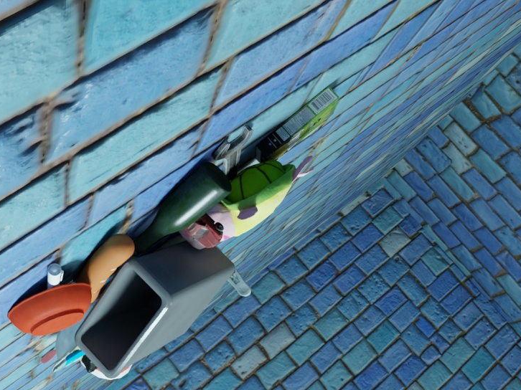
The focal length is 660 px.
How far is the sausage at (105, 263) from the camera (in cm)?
93.9
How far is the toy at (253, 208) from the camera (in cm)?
104.9
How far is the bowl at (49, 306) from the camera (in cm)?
91.3
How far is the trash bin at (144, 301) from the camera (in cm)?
106.1
